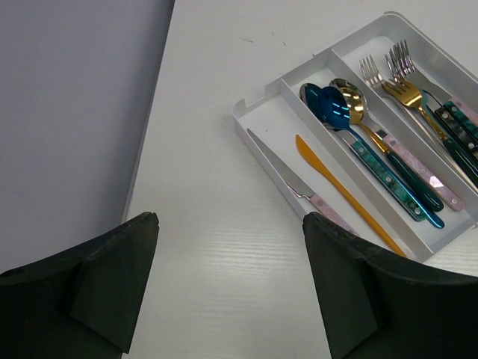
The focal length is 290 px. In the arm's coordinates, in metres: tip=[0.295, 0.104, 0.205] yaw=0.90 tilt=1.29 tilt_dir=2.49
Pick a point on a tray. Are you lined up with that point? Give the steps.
Tray: pixel (278, 116)
Going straight down, the gripper lands at: (250, 264)
Error right in the picture ≈ 0.040 m
Error up in the picture ≈ 0.186 m
Picture right, in the arm's axes = (cos(yaw), sin(yaw)) = (cos(0.90), sin(0.90)) = (0.622, 0.783)
Picture up, in the arm's axes = (-sin(yaw), cos(yaw)) = (-0.783, 0.622)
Move = error right · picture right + error up · picture up = 0.040 · (0.622, 0.783) + 0.186 · (-0.783, 0.622) = (-0.121, 0.147) m
Goal = tip + move = (0.295, 0.104) + (-0.121, 0.147) = (0.174, 0.251) m
Distance to move = √((-0.121)² + 0.147²) = 0.190 m
Lined up (within 0.02 m)? 0.190 ≥ 0.02, so no
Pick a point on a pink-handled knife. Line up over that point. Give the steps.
Pink-handled knife: pixel (297, 186)
Going straight down, the gripper lands at: (250, 264)
Error right in the picture ≈ 0.058 m
Error up in the picture ≈ 0.088 m
Picture right, in the arm's axes = (cos(yaw), sin(yaw)) = (cos(0.90), sin(0.90)) = (0.622, 0.783)
Picture up, in the arm's axes = (-sin(yaw), cos(yaw)) = (-0.783, 0.622)
Move = error right · picture right + error up · picture up = 0.058 · (0.622, 0.783) + 0.088 · (-0.783, 0.622) = (-0.033, 0.100) m
Goal = tip + move = (0.295, 0.104) + (-0.033, 0.100) = (0.262, 0.204) m
Distance to move = √((-0.033)² + 0.100²) = 0.105 m
Lined up to begin with (within 0.02 m)? 0.105 ≥ 0.02, so no
